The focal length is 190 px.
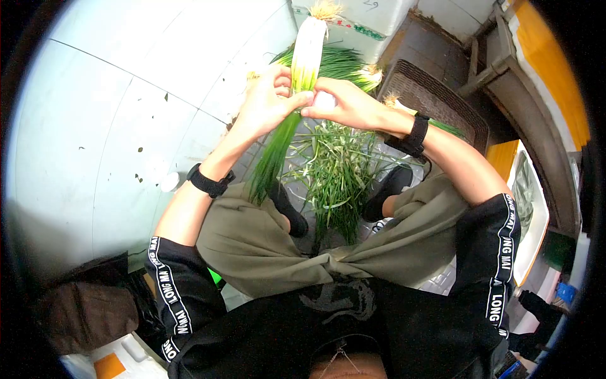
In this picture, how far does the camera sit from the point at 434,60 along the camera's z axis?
671 mm

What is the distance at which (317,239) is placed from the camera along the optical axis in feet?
2.587

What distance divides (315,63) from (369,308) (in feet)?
1.471

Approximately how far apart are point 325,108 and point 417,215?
0.813 ft

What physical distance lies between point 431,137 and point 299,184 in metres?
0.630

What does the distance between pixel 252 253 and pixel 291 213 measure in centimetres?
44.1

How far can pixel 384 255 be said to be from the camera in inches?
14.11

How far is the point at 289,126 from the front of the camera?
1.052ft

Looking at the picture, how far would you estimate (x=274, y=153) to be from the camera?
35.5cm

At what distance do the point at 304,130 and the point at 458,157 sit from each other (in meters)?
0.663

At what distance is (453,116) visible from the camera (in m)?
0.693

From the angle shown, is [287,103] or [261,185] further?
[261,185]

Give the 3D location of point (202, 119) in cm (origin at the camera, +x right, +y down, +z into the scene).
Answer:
(-36.0, -25.7, 61.3)

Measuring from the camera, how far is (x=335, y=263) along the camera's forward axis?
0.417 metres

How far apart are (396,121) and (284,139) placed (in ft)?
0.634

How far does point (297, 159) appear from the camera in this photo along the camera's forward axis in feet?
2.629

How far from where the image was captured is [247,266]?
14.01 inches

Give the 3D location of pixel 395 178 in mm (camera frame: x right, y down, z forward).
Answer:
(398, -47, 747)

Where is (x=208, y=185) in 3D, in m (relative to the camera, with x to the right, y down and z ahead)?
(-0.132, -0.005, 0.253)
